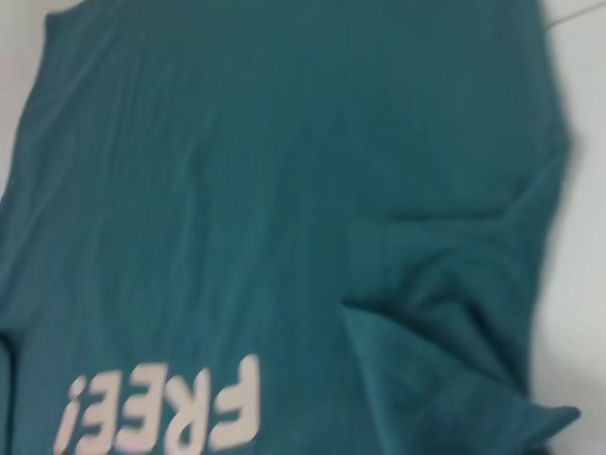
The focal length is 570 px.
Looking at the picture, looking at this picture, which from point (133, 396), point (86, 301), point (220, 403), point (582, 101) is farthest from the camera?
point (86, 301)

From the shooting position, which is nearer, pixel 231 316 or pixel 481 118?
pixel 481 118

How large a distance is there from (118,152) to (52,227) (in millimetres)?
87

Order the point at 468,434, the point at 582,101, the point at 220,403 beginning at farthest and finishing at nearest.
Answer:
1. the point at 220,403
2. the point at 582,101
3. the point at 468,434

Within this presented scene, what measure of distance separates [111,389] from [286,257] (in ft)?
0.490

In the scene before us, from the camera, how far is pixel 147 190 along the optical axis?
1.451 feet

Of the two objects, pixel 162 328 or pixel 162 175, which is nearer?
pixel 162 328

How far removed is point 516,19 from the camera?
0.315 metres

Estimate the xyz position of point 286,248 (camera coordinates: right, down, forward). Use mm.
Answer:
(-13, 11, 341)

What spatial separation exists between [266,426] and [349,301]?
0.078 m

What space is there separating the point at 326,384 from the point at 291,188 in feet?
0.415

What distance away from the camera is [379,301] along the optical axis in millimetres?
292

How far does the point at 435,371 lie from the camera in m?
0.259

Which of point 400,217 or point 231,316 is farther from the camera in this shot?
point 231,316

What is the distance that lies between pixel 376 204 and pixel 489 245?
7.0cm

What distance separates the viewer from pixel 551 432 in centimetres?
22.6

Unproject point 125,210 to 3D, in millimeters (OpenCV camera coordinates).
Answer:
(-142, -15, 447)

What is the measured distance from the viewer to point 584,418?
0.737 feet

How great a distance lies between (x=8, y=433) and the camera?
41.8 centimetres

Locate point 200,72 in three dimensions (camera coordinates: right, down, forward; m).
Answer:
(-0.088, -0.128, 0.468)

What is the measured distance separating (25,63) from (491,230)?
2.046 ft

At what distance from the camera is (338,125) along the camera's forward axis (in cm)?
35.8

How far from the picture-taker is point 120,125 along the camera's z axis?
50.0 centimetres
